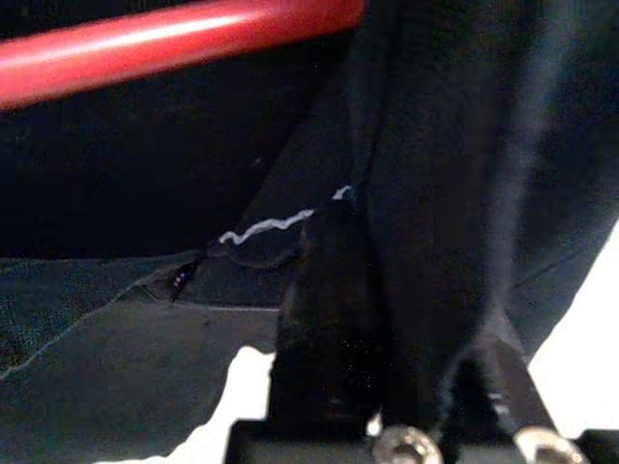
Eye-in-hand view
- Tell me how far into the scene pixel 422,420 sits, measured from the camera.
- 7.4 cm.
- Looking at this photo, what's the depth of pixel 515,96?
- 6.7 cm.
- Say the depth of pixel 536,446.
- 6.2 cm.
- Estimate the camera's range to pixel 589,449.
- 6.4 cm.
- Camera-to-pixel 456,137 range?
- 7.3 cm.
- What distance is pixel 293,24 from the camera at?
- 8.1 cm.
